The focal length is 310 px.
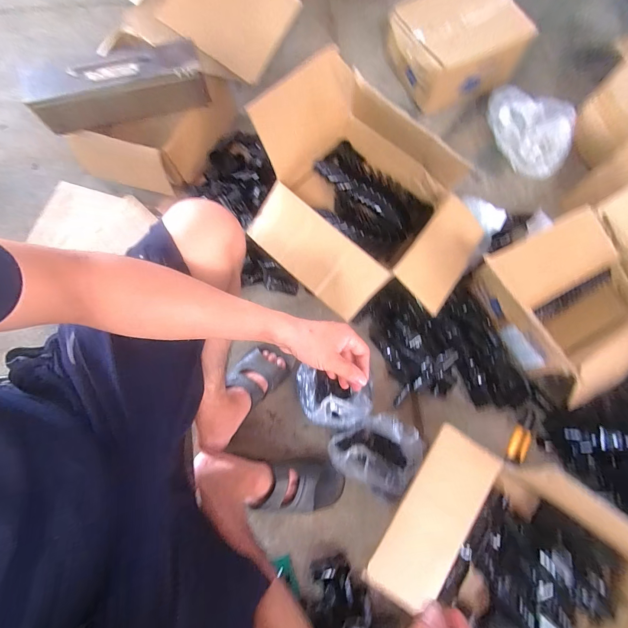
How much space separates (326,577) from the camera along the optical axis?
622mm

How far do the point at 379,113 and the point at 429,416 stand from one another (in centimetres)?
69.8

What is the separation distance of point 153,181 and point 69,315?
0.65 m

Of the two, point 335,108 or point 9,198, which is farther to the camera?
point 9,198

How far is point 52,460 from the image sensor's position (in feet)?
1.02

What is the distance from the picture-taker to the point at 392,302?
0.75m

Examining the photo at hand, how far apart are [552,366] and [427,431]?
0.30 meters

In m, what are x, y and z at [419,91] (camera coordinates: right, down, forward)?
(0.340, -0.720, 0.989)

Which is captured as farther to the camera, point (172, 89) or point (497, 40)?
point (497, 40)

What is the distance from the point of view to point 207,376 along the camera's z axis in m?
0.53

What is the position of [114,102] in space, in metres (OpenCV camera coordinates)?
(-0.474, -0.503, 0.728)

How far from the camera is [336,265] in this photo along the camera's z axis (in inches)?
25.59

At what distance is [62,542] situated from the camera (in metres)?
0.30

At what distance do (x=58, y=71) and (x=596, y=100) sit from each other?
57.03 inches

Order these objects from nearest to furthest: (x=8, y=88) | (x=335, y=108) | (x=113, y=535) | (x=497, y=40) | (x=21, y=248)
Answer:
1. (x=21, y=248)
2. (x=113, y=535)
3. (x=335, y=108)
4. (x=497, y=40)
5. (x=8, y=88)

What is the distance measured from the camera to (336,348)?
16.28 inches

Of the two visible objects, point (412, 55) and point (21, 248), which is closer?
point (21, 248)

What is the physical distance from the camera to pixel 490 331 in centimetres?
76.8

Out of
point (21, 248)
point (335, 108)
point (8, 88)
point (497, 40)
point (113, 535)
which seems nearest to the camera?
point (21, 248)

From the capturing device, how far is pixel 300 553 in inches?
25.65

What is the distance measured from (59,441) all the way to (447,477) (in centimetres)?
60.0

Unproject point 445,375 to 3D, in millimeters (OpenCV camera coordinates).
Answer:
(299, 139, 695)

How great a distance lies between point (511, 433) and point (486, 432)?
0.07m
